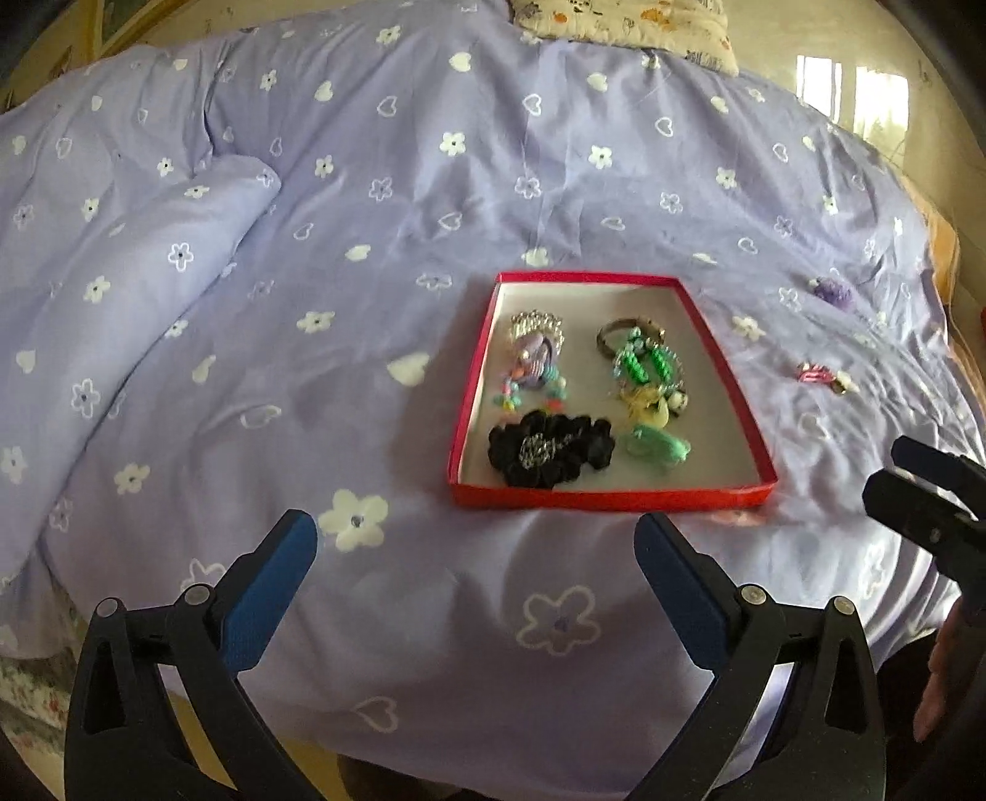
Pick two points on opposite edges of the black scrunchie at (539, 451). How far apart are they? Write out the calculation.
True span ≈ 8.0 cm
Edges: (489, 446), (612, 453)
Span in the image = √((612 − 489)² + (453 − 446)²) = 123 px
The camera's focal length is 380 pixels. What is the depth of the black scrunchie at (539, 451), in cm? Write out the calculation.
Distance = focal length × true span / span in the image = 380 × 8.0 / 123 = 24.7 cm
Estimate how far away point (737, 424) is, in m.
0.237
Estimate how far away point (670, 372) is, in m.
0.282
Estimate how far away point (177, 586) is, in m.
0.184
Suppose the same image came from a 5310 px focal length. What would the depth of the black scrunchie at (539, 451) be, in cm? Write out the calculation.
Distance = focal length × true span / span in the image = 5310 × 8.0 / 123 = 345.4 cm
